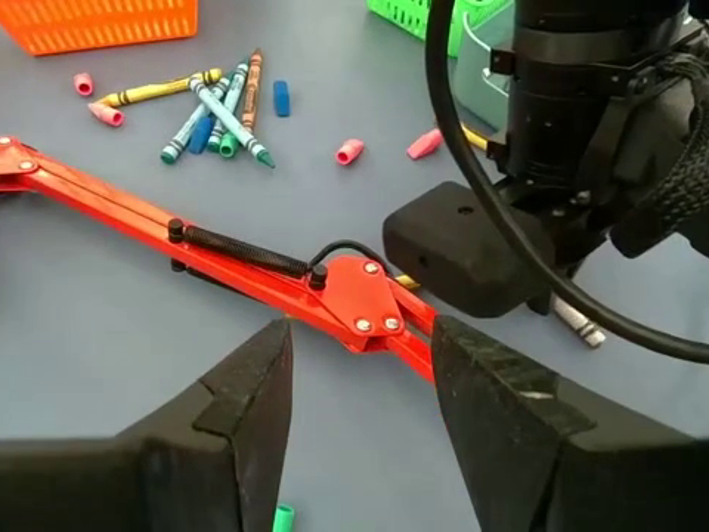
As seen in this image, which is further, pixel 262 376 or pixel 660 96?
pixel 660 96

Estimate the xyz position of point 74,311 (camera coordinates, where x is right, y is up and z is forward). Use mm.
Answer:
(-155, -25, 252)

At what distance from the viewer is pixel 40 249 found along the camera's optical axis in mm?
267

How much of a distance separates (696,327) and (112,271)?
335 millimetres

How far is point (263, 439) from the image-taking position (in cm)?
7.7

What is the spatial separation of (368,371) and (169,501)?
0.217 meters

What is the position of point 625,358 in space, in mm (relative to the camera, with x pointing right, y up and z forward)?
(147, -50, 275)

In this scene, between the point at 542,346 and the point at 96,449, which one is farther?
the point at 542,346

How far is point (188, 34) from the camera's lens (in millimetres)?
358

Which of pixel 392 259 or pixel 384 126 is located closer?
pixel 392 259

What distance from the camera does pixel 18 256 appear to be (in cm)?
26.3

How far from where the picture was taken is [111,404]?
9.15 inches

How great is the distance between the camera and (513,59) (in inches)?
7.80

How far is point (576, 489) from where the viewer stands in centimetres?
5.8

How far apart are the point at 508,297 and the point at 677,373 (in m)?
0.154

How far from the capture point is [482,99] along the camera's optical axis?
12.96 inches

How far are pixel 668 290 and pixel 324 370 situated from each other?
20.9 cm

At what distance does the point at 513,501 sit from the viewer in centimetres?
7.3

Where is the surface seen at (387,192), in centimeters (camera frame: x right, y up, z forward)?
(2.0, 4.7, 31.0)

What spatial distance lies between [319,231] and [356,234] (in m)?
0.022

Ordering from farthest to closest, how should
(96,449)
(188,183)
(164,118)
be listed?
(164,118), (188,183), (96,449)

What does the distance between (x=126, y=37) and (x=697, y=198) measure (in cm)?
36.6

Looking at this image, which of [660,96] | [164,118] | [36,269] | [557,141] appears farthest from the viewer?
[164,118]
